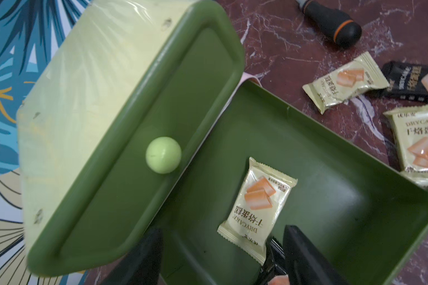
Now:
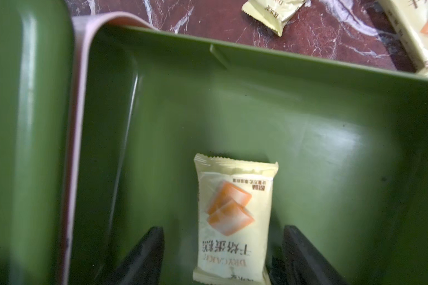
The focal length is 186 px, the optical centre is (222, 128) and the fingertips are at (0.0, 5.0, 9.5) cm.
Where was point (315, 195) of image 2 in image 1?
[313, 211]
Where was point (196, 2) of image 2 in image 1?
[272, 69]
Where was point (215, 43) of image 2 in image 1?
[289, 105]
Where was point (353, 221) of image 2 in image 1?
[331, 237]
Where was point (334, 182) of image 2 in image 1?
[327, 209]
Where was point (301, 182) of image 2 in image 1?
[307, 200]
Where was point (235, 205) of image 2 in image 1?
[264, 193]
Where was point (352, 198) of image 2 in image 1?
[334, 223]
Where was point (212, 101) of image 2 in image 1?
[270, 132]
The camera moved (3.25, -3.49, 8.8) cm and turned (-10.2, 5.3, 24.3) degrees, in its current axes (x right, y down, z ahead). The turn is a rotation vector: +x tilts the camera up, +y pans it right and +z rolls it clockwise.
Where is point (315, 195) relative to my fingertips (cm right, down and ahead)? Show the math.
Same point in image 1: (313, 211)
Lens distortion: small, but non-square pixels can throw off triangulation
Depth ≈ 11.6 cm
Right of the camera ≈ 5.8 cm
Down from the camera ≈ 3.9 cm
Offset = (right, down, depth) − fingertips = (5.8, 3.9, 11.6) − (0.0, 5.0, 9.5) = (5.8, -1.1, 2.1) cm
If I closed now, would that point be between the fingertips? no
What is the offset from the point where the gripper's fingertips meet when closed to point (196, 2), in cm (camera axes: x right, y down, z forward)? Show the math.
Same point in image 1: (272, 69)
Lens distortion: small, but non-square pixels can throw off triangulation
Depth ≈ 23.5 cm
Right of the camera ≈ -3.3 cm
Down from the camera ≈ -14.8 cm
Offset = (right, down, depth) − fingertips = (-3.3, -14.8, 23.5) − (0.0, 5.0, 9.5) = (-3.3, -19.8, 14.0) cm
If I closed now, would that point be between the fingertips? no
